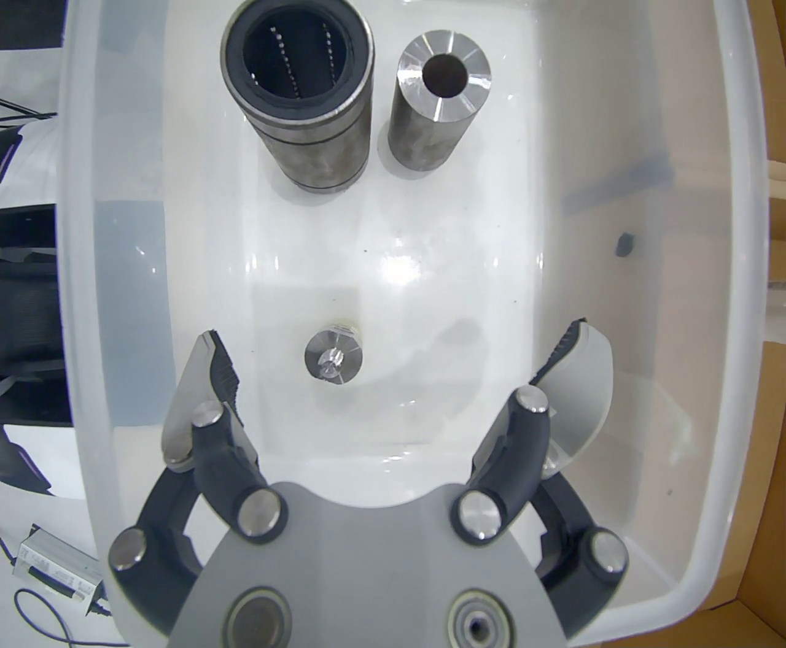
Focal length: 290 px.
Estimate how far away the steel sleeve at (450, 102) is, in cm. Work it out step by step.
Physical size ≈ 3.6 cm
Edge pixels: (394, 95), (481, 107)
Size in the image = sqrt((481 - 394)^2 + (107 - 95)^2) = 88 px
Depth = focal length * physical size / size in the image = 290 * 3.6 / 88 = 11.9 cm
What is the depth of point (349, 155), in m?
0.130
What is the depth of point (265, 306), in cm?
16.9
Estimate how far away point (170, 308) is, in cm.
16.3
